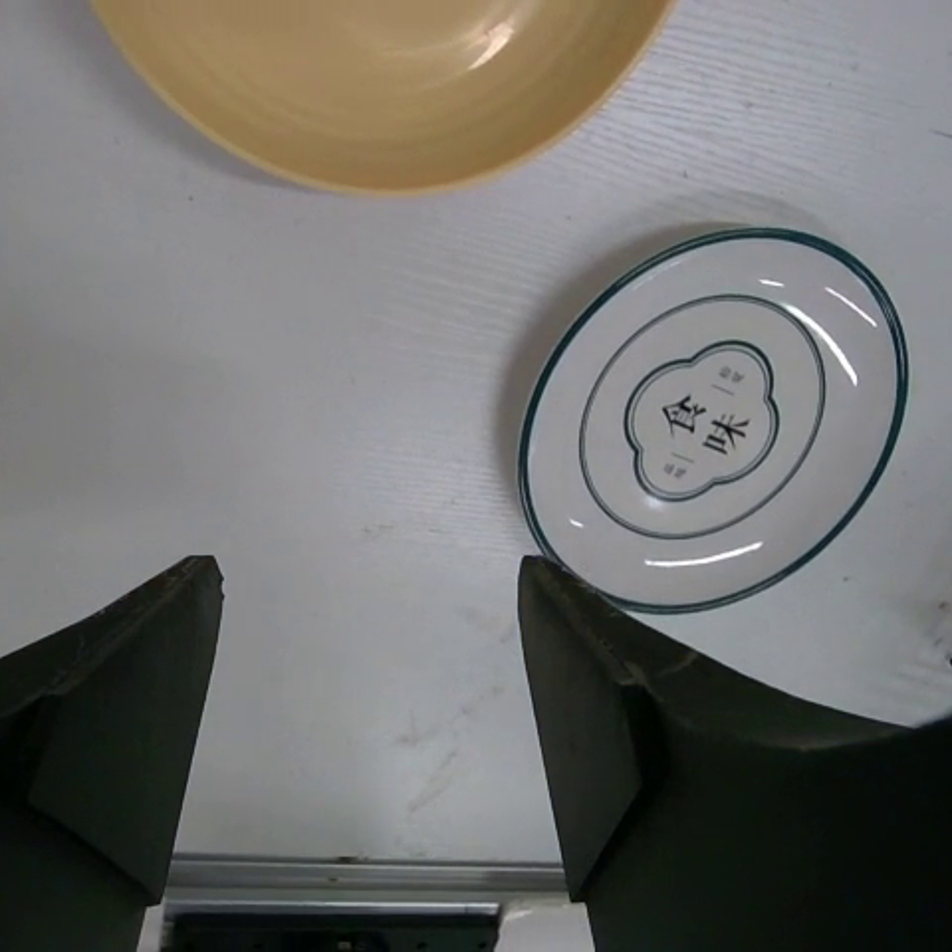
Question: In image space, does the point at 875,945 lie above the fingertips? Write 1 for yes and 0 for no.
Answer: 0.

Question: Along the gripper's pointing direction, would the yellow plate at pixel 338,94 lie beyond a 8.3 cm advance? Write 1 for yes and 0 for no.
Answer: 1

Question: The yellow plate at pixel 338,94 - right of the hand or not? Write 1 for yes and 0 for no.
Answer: 0

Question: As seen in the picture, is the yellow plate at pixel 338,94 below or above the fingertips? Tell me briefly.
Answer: The yellow plate at pixel 338,94 appears above the fingertips in the picture.

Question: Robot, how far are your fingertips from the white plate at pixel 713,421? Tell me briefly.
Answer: 25.2 cm from the fingertips.

